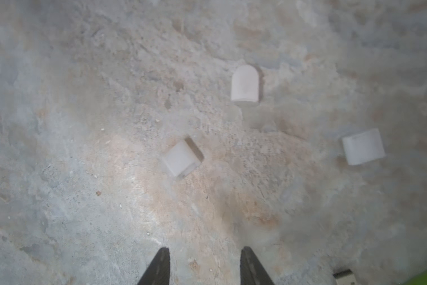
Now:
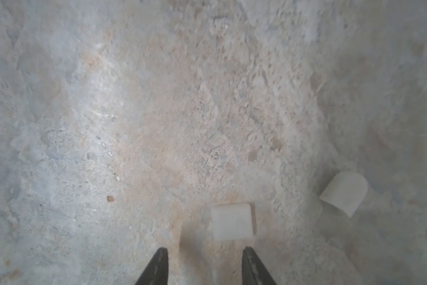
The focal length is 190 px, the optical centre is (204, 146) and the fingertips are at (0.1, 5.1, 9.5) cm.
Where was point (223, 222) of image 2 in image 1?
[175, 164]
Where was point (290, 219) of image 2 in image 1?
[222, 132]
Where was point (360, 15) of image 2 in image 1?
out of view
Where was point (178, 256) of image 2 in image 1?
[162, 208]
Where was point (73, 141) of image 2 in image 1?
[59, 168]
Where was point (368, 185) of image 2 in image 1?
[257, 69]
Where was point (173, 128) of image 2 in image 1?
[109, 121]
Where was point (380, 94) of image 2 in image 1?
out of view
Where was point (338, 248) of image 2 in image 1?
[273, 131]
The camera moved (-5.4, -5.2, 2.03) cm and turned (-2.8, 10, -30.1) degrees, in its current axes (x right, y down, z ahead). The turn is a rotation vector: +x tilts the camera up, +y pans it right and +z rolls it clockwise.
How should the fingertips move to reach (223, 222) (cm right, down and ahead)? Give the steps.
Match in image 1: (175, 164)
Lens distortion: small
With the camera's turn undone = (175, 164) rotated by (2.8, -10, 30.1) degrees = (138, 129)
Shift in y = 129 - 222 = -93 px
Pixels from centre = 129 - 146 = -17 px
Depth = (focal length * move down - pixels from centre * move ahead) / shift = (190 * (-5.2) - (-17) * 2.03) / (-93) = (-988 - (-34.51)) / (-93) = -953.49 / (-93) = 10.3 cm
Right of the camera ~ 1.0 cm
Down from the camera ~ 3.8 cm
From the fingertips = (right, down, depth) - fingertips = (1.0, 3.8, 10.3) - (0.1, 5.1, 9.5) = (0.9, -1.3, 0.8) cm
Would the fingertips close on that exact spot? maybe
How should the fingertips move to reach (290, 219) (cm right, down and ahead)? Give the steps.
Match in image 1: (222, 132)
Lens distortion: small
With the camera's turn undone = (222, 132) rotated by (2.8, -10, 30.1) degrees = (197, 126)
Shift in x = 197 - 290 = -93 px
Pixels from centre = 197 - 204 = -7 px
Depth = (focal length * move right - pixels from centre * move ahead) / shift = (190 * (-5.4) - (-7) * 2.03) / (-93) = (-1026 - (-14.21)) / (-93) = -1011.79 / (-93) = 10.9 cm
Right of the camera ~ 5.0 cm
Down from the camera ~ 3.9 cm
From the fingertips = (right, down, depth) - fingertips = (5.0, 3.9, 10.9) - (0.1, 5.1, 9.5) = (4.9, -1.2, 1.4) cm
Would the fingertips close on that exact spot? no
